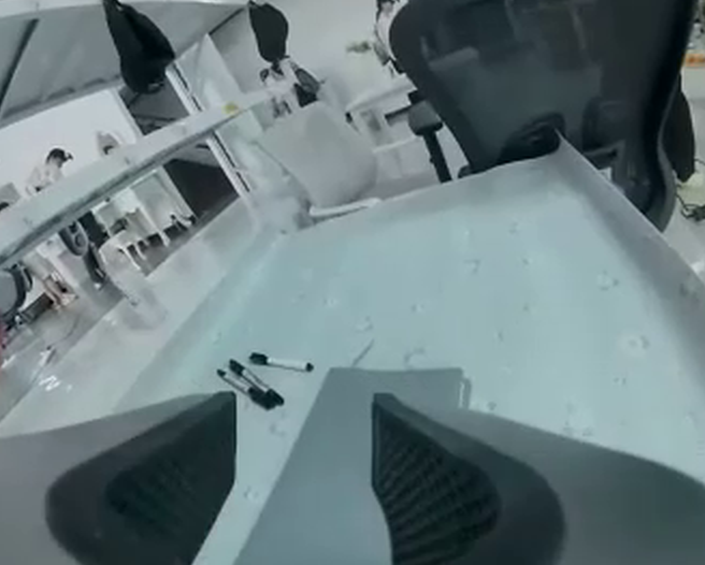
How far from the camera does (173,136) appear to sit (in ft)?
2.185

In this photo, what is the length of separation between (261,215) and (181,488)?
1142 millimetres

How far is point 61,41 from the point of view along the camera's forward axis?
515 mm

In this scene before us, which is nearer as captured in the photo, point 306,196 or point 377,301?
point 377,301

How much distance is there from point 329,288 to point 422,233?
0.173 m

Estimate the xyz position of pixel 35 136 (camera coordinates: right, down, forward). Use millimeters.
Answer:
(-3690, -1618, 2478)

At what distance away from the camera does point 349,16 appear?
3643 mm

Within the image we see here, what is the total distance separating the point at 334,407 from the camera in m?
0.324

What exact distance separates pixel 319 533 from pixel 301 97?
1455 millimetres

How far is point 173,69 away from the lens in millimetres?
1310

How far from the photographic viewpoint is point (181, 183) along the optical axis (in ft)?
11.808

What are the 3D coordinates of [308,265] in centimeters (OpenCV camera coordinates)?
(-8.1, -3.1, 59.7)

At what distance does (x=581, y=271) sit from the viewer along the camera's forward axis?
1.060ft

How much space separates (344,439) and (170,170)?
4.135 meters

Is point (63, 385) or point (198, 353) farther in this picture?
point (63, 385)

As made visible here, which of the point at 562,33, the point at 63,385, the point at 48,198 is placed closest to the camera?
the point at 562,33

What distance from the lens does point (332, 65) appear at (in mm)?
4107

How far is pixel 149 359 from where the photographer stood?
592 mm

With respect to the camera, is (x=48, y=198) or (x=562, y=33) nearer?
(x=562, y=33)

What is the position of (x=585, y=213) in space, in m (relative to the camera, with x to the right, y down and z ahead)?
(0.309, -0.081, 0.380)

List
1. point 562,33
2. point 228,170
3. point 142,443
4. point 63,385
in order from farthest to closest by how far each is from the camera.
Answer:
point 228,170, point 63,385, point 562,33, point 142,443

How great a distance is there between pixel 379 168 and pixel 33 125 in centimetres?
413.8

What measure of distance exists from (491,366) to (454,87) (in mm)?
401
